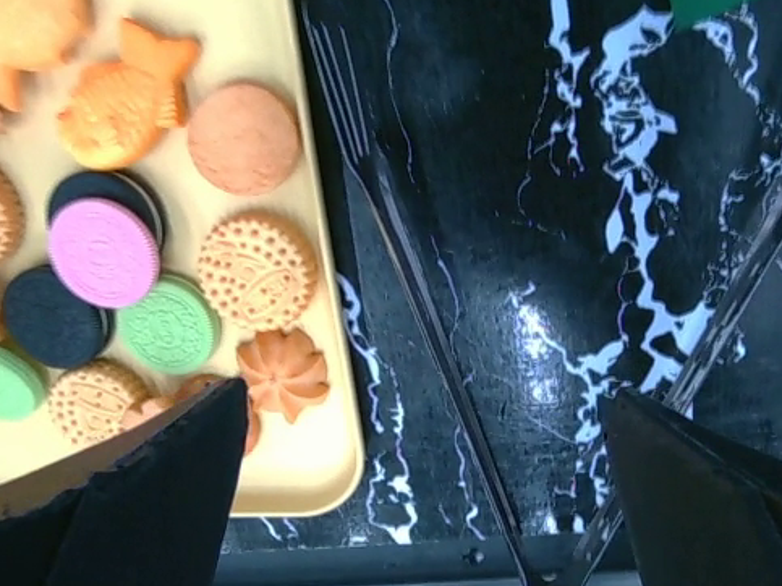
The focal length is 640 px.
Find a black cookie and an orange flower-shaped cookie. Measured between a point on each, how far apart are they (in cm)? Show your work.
Black cookie: at (52, 324), depth ≈ 26.9 cm
Orange flower-shaped cookie: at (282, 366), depth ≈ 26.6 cm
Difference across the image ≈ 10.1 cm
Depth difference = 26.9 - 26.6 = 0.3 cm
Total distance = sqrt(difference across the image^2 + depth difference^2) = sqrt(10.1^2 + 0.3^2) = 10.1 cm
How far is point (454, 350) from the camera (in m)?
0.27
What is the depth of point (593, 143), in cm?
23.3
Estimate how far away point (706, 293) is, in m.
0.25
